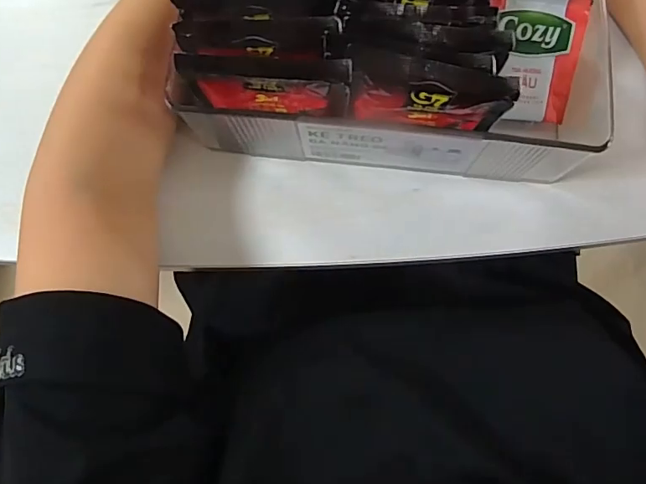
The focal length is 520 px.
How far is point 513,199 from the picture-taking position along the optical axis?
0.269 metres

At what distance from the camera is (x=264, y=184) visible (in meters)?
0.276

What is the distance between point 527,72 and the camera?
241 mm

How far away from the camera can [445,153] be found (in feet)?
0.773

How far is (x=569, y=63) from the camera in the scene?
0.242m

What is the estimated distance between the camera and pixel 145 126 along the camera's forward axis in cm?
23.1

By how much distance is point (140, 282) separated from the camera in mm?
226

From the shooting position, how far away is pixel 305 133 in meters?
0.229

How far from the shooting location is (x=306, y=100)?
0.209m
